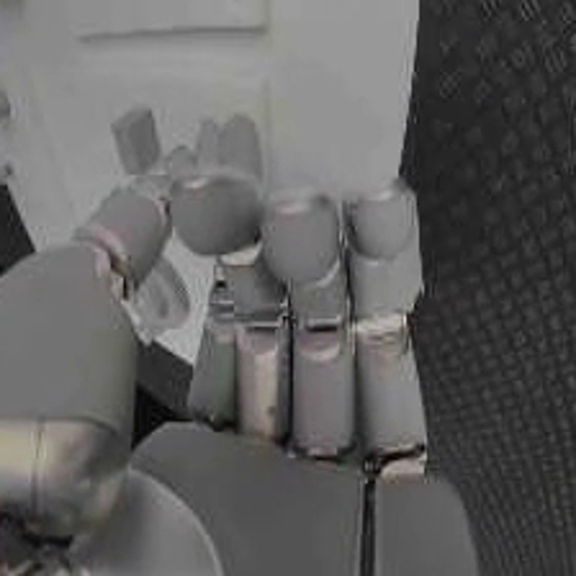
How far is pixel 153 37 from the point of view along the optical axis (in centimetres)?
12.5

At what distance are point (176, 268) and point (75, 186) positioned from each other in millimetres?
94

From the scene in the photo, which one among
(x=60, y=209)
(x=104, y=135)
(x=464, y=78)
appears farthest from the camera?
(x=60, y=209)

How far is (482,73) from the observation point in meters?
0.099

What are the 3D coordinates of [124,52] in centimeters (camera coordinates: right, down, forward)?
(-7.2, -8.8, 13.4)

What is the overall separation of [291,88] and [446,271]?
0.086 metres

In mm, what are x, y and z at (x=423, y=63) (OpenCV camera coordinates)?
(48, -56, 104)

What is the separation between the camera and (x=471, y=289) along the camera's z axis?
0.144 metres

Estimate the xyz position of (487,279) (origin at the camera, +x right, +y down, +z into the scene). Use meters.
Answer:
(0.084, -0.001, 0.139)

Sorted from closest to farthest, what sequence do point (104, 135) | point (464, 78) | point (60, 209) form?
point (464, 78)
point (104, 135)
point (60, 209)

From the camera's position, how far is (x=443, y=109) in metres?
0.110

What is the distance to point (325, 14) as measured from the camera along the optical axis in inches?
3.94

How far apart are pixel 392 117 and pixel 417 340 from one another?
0.094 metres

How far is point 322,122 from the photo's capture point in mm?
124

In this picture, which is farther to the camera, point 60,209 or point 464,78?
point 60,209

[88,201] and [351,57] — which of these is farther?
[88,201]

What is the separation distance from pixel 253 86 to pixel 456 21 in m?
0.072

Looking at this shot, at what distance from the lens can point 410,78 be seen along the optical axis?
0.340 ft

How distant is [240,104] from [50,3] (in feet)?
0.401

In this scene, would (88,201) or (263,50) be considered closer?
(263,50)

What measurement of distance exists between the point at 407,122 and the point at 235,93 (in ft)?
0.207

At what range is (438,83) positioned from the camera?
0.347 ft

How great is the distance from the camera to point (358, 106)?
115mm
